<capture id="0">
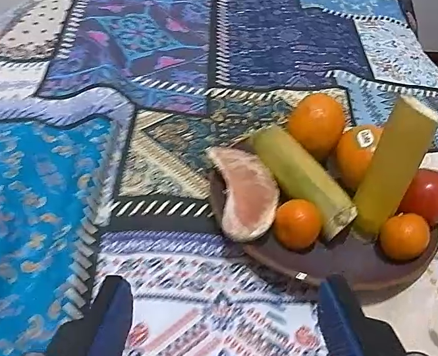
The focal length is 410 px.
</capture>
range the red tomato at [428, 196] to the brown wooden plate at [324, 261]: 0.10 meters.
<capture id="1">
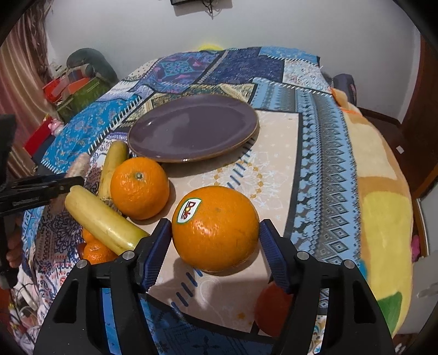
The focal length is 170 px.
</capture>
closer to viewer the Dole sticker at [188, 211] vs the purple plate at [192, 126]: The Dole sticker.
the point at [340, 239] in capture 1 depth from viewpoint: 0.12 meters.
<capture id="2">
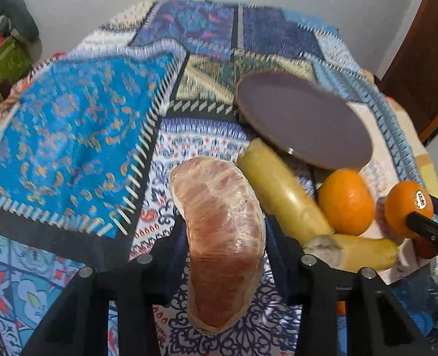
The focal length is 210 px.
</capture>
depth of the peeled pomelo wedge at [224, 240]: 0.10 meters.
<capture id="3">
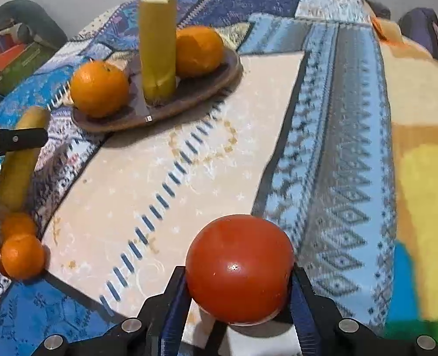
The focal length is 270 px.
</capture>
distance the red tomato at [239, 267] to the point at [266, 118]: 0.15 meters.
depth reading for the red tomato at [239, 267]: 0.10 meters.
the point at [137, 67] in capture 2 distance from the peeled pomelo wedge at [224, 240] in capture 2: 0.27 meters.
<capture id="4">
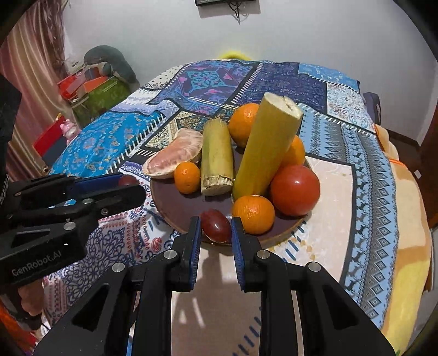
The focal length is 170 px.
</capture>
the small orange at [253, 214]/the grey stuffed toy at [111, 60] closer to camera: The small orange.
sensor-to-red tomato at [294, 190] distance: 0.13 meters.
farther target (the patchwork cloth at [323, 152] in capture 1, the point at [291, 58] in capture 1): The point at [291, 58] in capture 1.
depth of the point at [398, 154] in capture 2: 0.24 meters.
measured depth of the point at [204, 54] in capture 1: 0.46 meters.
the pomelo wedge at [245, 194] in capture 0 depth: 0.29 meters.
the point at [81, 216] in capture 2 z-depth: 0.14 meters.
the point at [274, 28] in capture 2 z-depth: 0.39 meters.
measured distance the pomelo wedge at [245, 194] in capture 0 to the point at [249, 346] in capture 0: 0.11 meters.
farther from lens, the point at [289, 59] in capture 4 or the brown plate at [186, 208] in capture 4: The point at [289, 59] in capture 4.
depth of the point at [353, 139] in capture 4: 0.22 meters.
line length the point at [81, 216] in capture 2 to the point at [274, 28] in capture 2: 0.52 meters.
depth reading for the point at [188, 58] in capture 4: 1.04 meters.
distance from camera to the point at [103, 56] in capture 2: 0.25 meters.
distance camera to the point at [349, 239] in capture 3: 0.13 meters.
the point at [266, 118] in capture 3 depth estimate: 0.21 meters.
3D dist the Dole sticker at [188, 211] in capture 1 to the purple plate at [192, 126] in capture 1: 0.17 meters.
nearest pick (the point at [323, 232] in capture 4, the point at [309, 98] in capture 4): The point at [323, 232] in capture 4.
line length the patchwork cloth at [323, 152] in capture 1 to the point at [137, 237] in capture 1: 0.23 meters.
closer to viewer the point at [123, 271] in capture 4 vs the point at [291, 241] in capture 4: The point at [123, 271] in capture 4.
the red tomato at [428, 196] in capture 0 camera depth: 0.28 meters.
